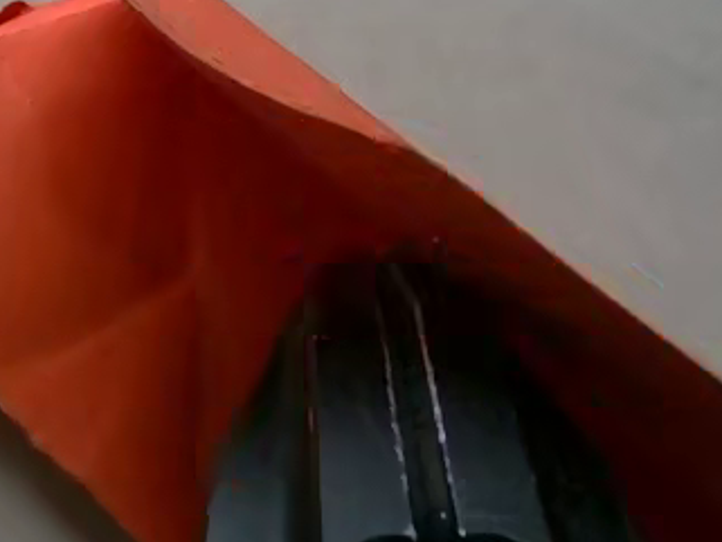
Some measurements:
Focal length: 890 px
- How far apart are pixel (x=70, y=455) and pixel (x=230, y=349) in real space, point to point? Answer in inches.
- roughly 0.8 in
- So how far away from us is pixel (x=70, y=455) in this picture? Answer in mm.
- roughly 89 mm
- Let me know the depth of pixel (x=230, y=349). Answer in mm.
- roughly 94 mm
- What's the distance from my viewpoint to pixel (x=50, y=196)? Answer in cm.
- roughly 10.2 cm
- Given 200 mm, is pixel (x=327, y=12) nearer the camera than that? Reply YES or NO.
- YES
